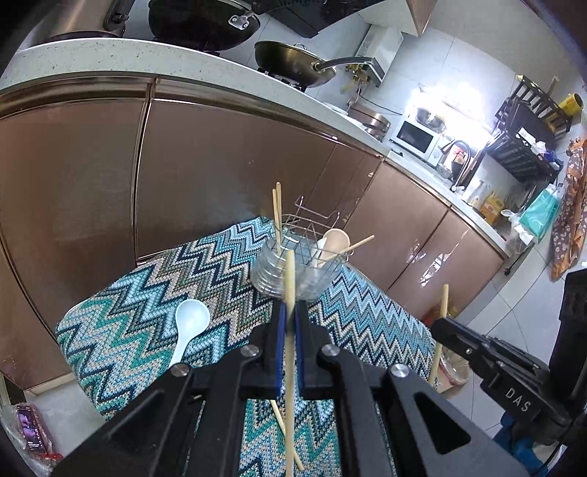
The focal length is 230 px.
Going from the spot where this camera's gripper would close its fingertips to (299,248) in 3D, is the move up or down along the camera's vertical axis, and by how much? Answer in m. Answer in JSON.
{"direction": "up", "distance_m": 0.032}

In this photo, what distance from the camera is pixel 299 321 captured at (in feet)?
0.333

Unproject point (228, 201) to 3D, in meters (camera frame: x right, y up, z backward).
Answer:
(-0.137, 0.100, -0.480)

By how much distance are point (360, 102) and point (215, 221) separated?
65.80 inches

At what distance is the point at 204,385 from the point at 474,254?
1311 mm

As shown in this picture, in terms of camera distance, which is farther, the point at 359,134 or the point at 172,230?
the point at 359,134

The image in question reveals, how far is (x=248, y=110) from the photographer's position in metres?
0.348

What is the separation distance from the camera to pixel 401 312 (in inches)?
20.77

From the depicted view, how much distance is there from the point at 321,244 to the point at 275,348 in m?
0.279

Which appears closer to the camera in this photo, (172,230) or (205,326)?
(205,326)

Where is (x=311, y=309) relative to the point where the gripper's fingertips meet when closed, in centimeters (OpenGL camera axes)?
(4.1, -8.4, -28.9)

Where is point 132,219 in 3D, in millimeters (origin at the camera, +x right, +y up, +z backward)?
(-267, 46, -313)

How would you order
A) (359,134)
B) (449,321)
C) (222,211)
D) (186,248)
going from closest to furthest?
(449,321), (186,248), (222,211), (359,134)

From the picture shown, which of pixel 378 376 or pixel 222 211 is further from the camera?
pixel 222 211

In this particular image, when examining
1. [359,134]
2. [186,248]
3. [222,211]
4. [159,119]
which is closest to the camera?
[159,119]

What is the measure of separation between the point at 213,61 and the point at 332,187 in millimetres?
673

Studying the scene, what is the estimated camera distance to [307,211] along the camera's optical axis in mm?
813

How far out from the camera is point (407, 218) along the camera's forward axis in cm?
110.4

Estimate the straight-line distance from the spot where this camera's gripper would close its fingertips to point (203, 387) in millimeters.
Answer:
76

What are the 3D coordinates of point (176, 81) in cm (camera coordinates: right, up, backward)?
(-15.7, 22.7, -21.7)

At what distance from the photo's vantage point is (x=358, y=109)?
135.0 centimetres

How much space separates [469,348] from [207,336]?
307 millimetres

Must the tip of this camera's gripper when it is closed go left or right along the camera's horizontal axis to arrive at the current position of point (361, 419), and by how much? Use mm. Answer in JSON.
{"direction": "right", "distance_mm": 19}

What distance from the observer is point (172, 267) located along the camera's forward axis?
0.351 m

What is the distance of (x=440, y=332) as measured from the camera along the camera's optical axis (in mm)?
135

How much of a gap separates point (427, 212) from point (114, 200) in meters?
1.257

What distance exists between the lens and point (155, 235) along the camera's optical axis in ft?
1.224
